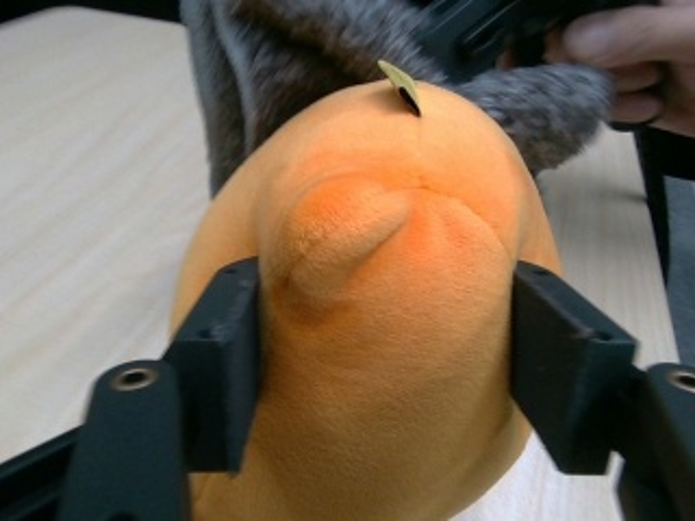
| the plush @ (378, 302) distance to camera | 7.8 centimetres |
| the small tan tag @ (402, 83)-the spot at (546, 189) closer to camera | the small tan tag @ (402, 83) |
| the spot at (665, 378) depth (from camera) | 6.6 centimetres |
